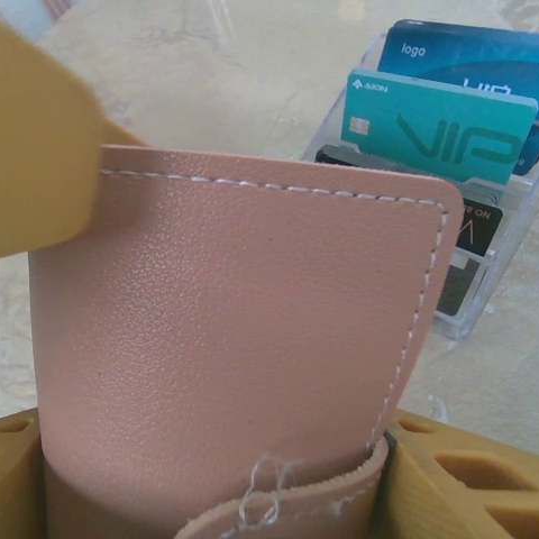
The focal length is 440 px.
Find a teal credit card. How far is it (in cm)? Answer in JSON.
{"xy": [460, 134], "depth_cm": 20.6}
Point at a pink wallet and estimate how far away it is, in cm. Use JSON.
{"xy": [230, 328], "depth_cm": 5.8}
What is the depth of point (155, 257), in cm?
5.7
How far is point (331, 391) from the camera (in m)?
0.062
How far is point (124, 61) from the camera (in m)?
0.437
